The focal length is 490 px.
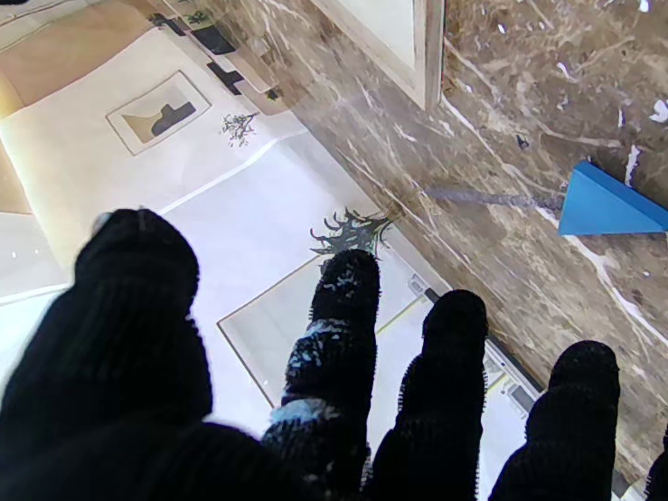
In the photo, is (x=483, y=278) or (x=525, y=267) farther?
(x=483, y=278)

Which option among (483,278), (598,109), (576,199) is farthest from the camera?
(483,278)

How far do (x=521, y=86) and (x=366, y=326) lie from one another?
0.502 ft

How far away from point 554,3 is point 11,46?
0.84 metres

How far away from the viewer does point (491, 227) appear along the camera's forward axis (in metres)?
0.32

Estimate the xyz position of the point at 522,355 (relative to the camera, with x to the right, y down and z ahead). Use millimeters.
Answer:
(161, 89, 406)

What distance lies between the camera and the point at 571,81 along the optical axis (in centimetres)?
18.4

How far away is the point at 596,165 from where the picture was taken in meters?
0.20

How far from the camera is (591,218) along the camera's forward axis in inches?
8.18

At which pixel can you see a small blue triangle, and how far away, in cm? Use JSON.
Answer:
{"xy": [609, 204], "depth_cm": 19.4}

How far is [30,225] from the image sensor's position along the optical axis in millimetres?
598

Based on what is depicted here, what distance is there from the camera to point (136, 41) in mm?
742

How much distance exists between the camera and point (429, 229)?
1.398 feet

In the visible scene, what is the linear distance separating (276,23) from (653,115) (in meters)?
0.39

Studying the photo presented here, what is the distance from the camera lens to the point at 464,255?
15.37 inches

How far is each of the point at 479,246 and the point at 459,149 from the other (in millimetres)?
89

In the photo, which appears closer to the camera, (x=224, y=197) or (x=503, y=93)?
(x=503, y=93)

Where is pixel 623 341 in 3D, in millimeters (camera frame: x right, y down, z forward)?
(161, 51, 260)
